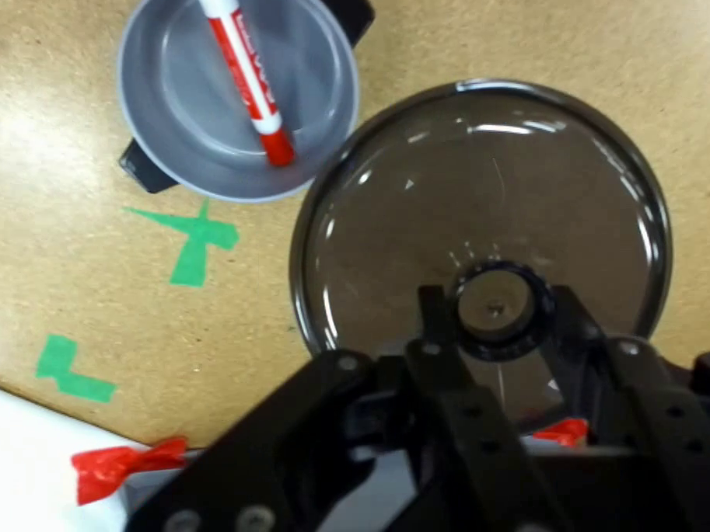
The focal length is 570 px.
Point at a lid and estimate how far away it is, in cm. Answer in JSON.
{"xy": [491, 177], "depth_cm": 18.6}
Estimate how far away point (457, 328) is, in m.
0.181
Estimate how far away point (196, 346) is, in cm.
44.8
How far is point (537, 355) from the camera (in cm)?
18.1
